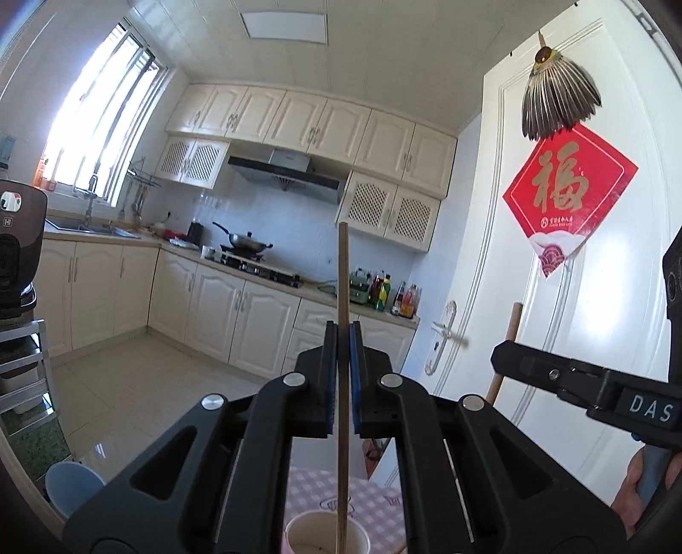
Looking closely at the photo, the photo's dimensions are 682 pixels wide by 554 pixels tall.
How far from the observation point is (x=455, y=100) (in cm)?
145.5

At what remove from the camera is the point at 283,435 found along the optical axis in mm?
55

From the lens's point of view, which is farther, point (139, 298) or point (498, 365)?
point (139, 298)

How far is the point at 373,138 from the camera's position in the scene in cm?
185.7

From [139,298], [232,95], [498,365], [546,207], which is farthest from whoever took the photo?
[232,95]

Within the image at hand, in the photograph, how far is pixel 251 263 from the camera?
5.947 ft

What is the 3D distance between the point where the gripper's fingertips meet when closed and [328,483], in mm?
362

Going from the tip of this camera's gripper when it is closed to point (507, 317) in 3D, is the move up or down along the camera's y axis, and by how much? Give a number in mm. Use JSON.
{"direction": "down", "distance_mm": 97}

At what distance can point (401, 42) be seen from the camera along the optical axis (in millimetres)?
1083

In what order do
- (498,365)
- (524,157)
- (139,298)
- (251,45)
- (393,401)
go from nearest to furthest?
(393,401) → (498,365) → (524,157) → (251,45) → (139,298)

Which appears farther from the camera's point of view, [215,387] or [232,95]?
[232,95]

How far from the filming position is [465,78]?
3.928ft

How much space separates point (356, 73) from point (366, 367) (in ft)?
6.47

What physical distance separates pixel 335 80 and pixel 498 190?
1.59 m

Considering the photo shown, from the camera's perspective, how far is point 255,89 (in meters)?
1.83

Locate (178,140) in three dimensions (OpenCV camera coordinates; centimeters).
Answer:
(-155.8, -115.3, 193.4)

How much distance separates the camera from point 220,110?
1.83 meters

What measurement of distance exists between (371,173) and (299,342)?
1.33 meters

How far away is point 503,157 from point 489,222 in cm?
22.6

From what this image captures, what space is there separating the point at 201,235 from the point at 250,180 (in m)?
0.69

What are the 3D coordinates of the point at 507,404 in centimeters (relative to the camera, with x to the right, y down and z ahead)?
(35.0, 30.4, 42.1)

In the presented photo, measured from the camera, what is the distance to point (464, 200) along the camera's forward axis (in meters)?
1.55

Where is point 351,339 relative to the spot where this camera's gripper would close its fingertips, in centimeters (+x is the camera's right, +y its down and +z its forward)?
(0.4, -0.3, -2.6)

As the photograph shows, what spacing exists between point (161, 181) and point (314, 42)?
1891 mm

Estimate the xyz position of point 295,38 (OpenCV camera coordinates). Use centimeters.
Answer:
(-31.2, -145.2, 122.7)

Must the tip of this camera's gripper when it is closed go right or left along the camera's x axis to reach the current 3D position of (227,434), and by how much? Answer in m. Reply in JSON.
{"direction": "left", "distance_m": 0.033}

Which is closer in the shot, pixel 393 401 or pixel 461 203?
pixel 393 401
